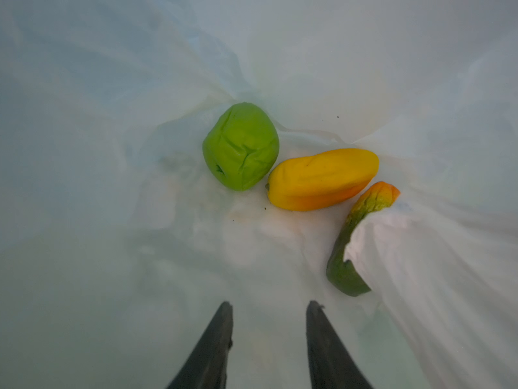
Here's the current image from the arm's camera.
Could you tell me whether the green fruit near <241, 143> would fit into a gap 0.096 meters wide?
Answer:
yes
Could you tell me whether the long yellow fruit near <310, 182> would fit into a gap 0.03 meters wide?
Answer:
no
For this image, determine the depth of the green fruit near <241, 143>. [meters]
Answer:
roughly 0.186 meters
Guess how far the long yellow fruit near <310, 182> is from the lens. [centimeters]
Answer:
roughly 20.3 centimeters
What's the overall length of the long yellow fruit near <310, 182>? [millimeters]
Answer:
roughly 111 millimeters
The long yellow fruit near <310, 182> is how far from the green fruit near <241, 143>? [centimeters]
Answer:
roughly 7.1 centimeters
